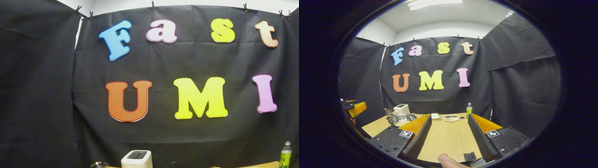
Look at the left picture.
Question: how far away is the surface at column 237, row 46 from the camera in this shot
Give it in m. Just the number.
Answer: 1.025

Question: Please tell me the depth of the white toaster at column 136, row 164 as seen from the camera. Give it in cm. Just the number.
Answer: 61.8

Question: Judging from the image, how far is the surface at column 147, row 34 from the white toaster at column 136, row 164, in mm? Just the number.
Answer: 980

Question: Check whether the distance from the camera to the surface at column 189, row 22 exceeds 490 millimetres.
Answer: yep

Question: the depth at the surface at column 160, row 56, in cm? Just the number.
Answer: 110.1

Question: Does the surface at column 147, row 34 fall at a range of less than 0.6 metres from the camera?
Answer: nope

